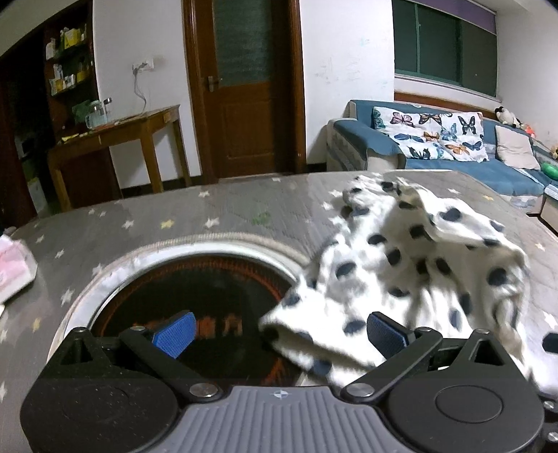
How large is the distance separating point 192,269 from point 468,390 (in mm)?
291

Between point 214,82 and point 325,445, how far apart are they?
2410 mm

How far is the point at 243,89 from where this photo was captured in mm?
2065

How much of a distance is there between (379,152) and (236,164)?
1.42 m

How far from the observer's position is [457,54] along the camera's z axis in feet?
7.26

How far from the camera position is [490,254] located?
0.19m

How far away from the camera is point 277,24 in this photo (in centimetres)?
178.0

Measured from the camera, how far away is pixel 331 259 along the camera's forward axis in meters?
0.25

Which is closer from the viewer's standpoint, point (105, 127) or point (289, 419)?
point (289, 419)

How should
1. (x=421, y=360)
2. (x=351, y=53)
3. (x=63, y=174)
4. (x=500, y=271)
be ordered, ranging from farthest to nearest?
(x=63, y=174), (x=351, y=53), (x=500, y=271), (x=421, y=360)

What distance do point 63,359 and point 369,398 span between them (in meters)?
0.09

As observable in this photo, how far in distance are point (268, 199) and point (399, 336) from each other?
35.5 centimetres

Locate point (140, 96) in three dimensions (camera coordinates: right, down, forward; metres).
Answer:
(-1.105, -1.072, 1.764)

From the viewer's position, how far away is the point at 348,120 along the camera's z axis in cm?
178.9

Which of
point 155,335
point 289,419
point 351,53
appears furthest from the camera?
point 351,53

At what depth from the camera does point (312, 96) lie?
6.333 feet

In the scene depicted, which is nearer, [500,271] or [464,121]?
[500,271]

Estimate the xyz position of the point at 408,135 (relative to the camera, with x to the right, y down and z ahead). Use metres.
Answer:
(0.966, -0.704, 1.771)

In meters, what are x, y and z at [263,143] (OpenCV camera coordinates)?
(-0.134, -0.738, 2.305)

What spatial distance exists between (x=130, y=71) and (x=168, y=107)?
1.813 feet

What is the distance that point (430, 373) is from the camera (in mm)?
58

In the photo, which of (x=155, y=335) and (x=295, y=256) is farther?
(x=295, y=256)

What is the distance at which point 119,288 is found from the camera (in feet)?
0.89
